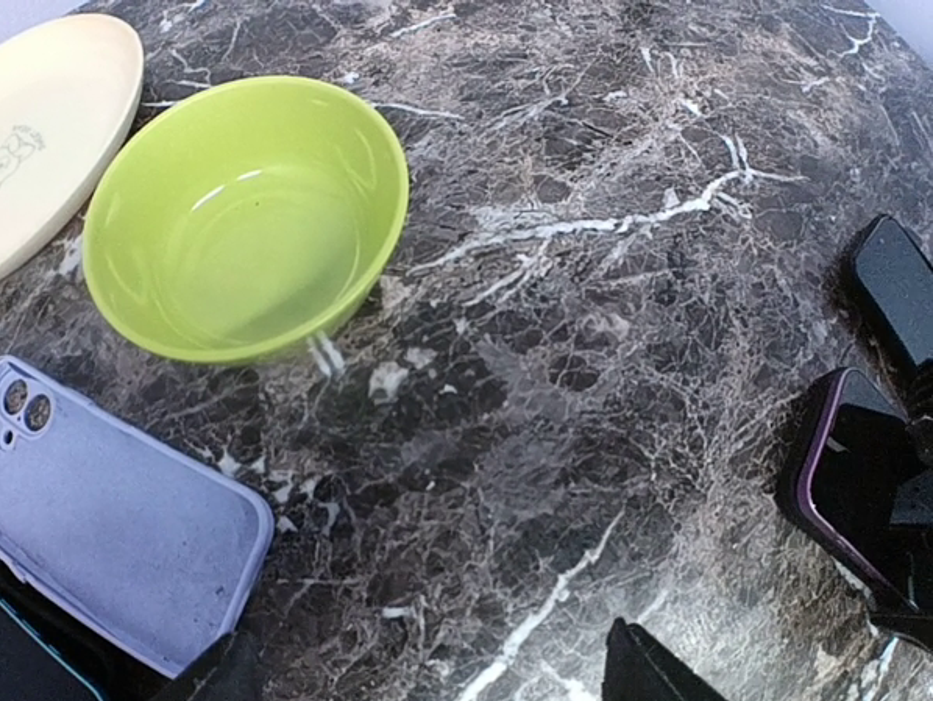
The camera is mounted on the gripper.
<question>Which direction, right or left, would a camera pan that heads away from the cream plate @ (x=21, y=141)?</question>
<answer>right</answer>
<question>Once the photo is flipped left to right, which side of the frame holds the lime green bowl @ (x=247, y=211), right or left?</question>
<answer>right</answer>
